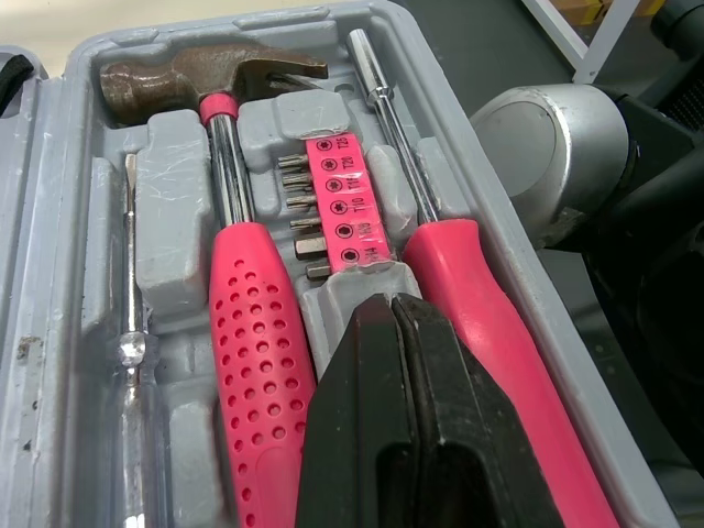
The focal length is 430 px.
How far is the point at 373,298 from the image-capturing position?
92mm

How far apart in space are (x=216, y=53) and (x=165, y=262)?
7.5 cm

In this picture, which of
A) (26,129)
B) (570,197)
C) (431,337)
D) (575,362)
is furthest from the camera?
(570,197)

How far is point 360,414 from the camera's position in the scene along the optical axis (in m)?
0.060

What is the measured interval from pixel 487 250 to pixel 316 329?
0.049 metres

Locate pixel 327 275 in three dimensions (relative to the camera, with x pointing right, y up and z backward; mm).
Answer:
(-7, -3, -110)

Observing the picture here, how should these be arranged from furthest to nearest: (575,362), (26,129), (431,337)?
(26,129), (575,362), (431,337)

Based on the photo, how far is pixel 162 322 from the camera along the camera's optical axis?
0.345 feet

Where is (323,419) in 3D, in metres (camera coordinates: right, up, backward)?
(-0.005, -0.023, -0.063)

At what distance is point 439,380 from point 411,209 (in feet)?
0.215

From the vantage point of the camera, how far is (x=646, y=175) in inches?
8.56

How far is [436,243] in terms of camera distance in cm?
10.5

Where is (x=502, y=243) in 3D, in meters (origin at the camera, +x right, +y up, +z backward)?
(0.037, 0.005, -0.109)

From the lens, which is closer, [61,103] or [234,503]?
[234,503]

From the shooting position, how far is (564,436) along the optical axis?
0.275 feet

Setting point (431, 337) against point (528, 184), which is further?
point (528, 184)

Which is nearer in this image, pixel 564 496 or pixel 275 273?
pixel 564 496

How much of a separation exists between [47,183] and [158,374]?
0.058m

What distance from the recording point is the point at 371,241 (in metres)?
0.109

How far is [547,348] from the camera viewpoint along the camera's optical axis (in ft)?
0.317

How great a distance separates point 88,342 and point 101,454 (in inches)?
0.97

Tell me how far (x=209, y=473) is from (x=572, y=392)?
0.258 ft

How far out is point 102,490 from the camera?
0.084 m
